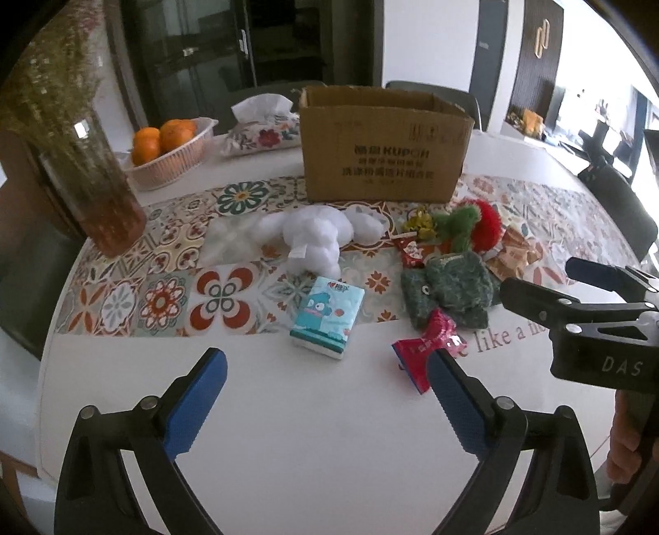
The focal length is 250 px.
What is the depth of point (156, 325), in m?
0.26
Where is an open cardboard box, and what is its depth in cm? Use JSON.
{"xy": [378, 156], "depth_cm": 30.3}
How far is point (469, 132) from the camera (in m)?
0.26
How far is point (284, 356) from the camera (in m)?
0.24
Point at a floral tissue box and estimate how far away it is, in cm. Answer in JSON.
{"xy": [263, 127], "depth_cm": 45.5}
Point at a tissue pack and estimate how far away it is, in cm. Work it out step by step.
Position in the image: (328, 316)
Endpoints: (314, 350), (338, 281)
Apparent size = √((338 − 314)² + (350 − 281)²) = 73 px
Actual size ≈ 7.4 cm
Distance = focal length × actual size ÷ apparent size = 250 × 7.4 ÷ 73 = 25.3 cm
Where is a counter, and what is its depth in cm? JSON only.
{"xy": [312, 432], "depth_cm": 20.0}
